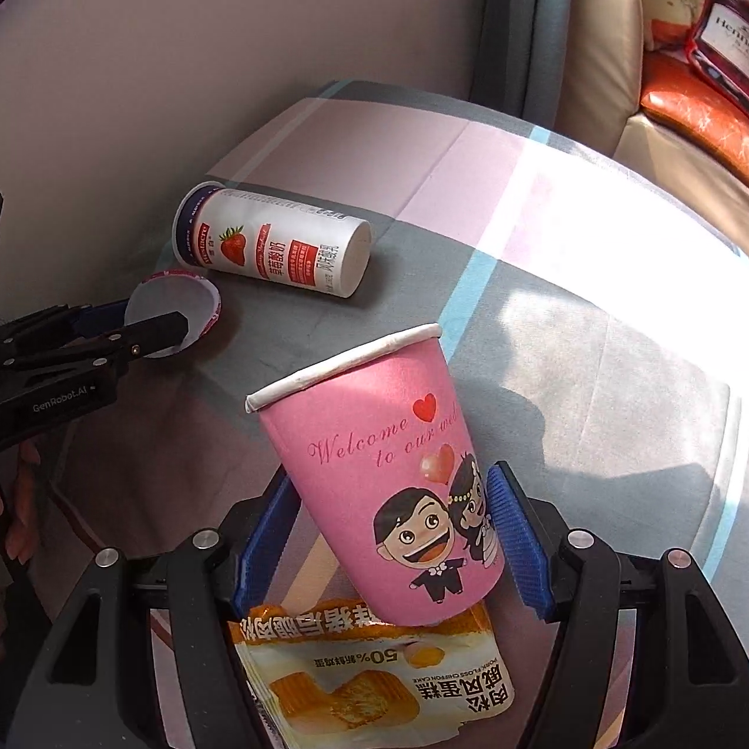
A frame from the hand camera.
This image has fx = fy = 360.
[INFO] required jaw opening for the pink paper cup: 5.2cm
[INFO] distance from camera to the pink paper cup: 9.1cm
